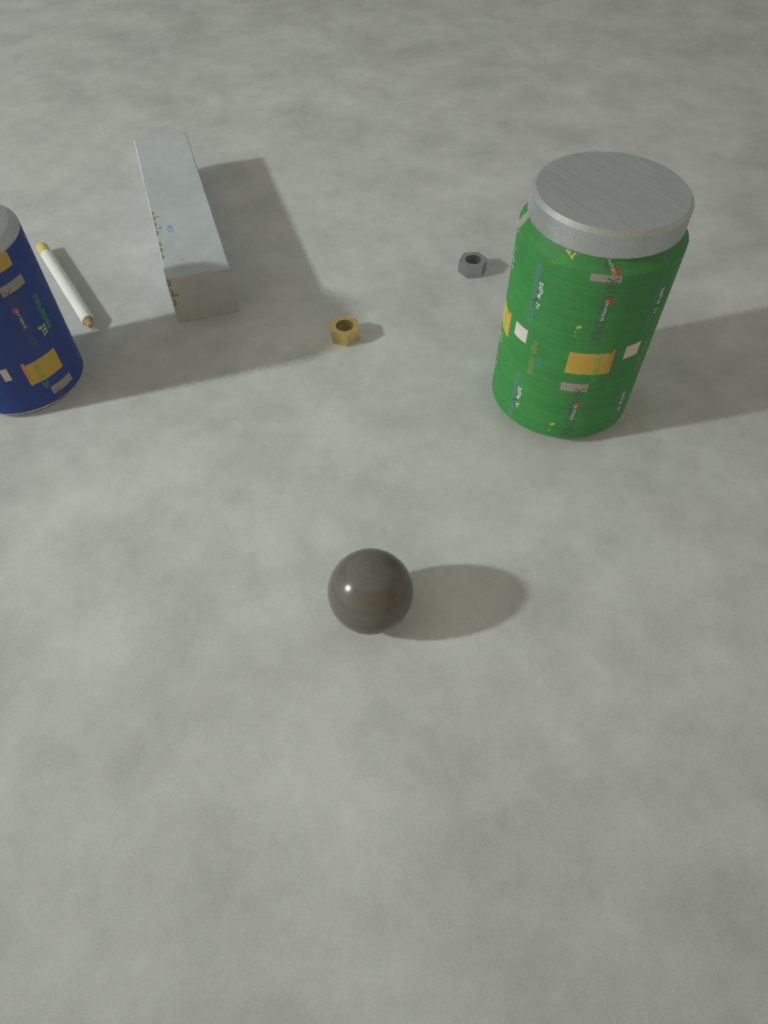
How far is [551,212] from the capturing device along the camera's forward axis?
0.330m

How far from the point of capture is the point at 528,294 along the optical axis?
0.365 m

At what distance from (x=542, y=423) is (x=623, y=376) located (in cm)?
5.4

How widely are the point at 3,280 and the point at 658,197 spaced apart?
0.348m

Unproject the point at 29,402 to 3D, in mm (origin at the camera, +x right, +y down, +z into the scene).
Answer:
(-225, -69, 436)

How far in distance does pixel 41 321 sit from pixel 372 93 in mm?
494

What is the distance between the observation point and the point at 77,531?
390 mm

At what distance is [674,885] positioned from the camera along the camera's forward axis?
283 mm

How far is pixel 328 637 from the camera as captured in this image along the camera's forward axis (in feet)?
1.149

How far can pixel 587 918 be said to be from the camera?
10.86 inches

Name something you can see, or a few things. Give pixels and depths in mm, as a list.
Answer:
- ball (370,591): 320 mm
- jar (587,289): 340 mm

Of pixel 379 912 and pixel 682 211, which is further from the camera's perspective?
pixel 682 211

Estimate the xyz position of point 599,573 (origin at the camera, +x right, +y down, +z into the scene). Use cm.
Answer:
(11.7, 3.3, 37.2)

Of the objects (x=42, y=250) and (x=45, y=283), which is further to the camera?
(x=42, y=250)

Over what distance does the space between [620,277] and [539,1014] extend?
31.6 centimetres

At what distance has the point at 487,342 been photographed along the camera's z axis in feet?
1.596

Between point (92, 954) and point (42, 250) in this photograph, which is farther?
point (42, 250)

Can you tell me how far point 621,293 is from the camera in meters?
0.340
